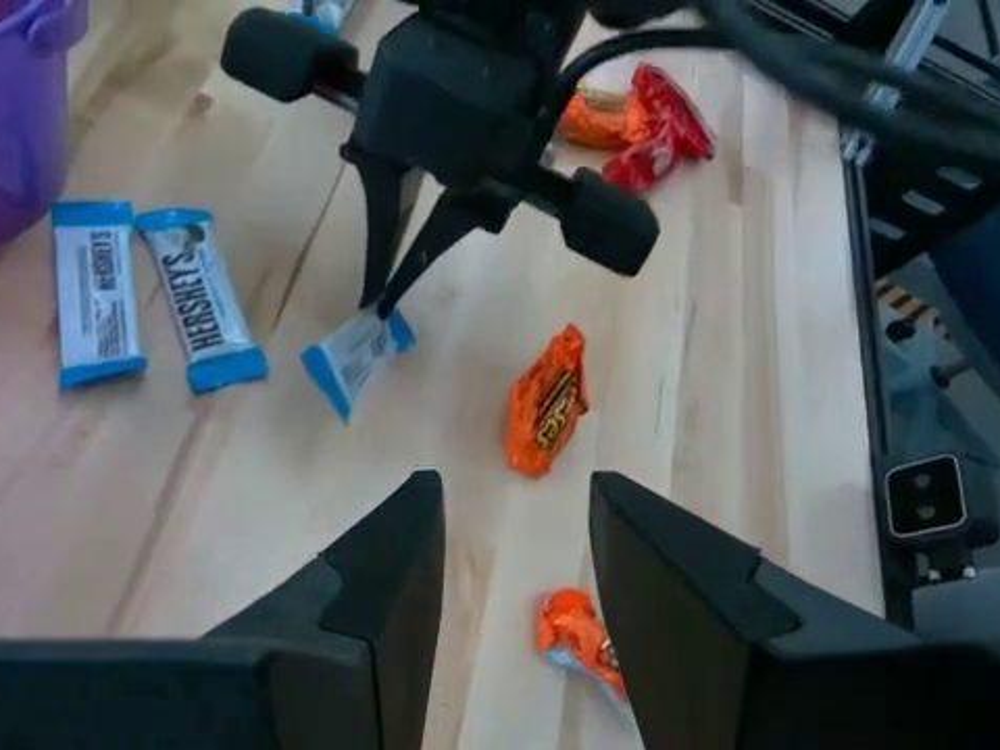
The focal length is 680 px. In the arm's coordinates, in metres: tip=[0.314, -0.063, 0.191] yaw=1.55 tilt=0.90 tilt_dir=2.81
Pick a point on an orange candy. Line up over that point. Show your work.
Orange candy: pixel (546, 401)
Spot straight below the gripper: (314, 645)
Error right in the image ≈ 0.096 m
Error up in the image ≈ 0.111 m
Image right, in the arm's axes = (cos(yaw), sin(yaw)) = (cos(1.55), sin(1.55)) = (0.021, 1.000)
Image up, in the arm's axes = (-sin(yaw), cos(yaw)) = (-1.000, 0.021)
Move = error right × image right + error up × image up = 0.096 × (0.021, 1.000) + 0.111 × (-1.000, 0.021) = (-0.109, 0.098) m
Goal = tip + move = (0.314, -0.063) + (-0.109, 0.098) = (0.205, 0.035) m
Length of the move = √((-0.109)² + 0.098²) = 0.147 m
Already lined up (within 0.02 m)? 0.147 ≥ 0.02, so no
